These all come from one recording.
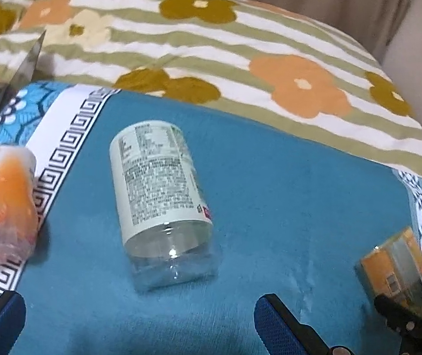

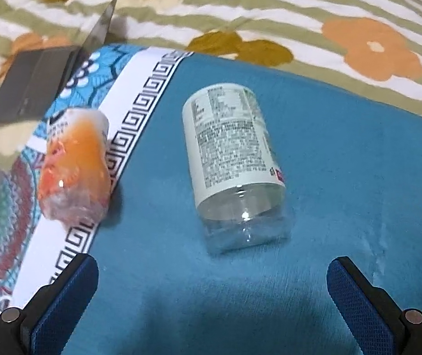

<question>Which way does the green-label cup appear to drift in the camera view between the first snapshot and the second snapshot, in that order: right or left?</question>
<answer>Right.</answer>
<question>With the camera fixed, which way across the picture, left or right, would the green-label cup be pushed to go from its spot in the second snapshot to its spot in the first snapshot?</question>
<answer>Left.</answer>
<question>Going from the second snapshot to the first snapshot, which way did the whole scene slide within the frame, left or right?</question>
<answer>Left.</answer>
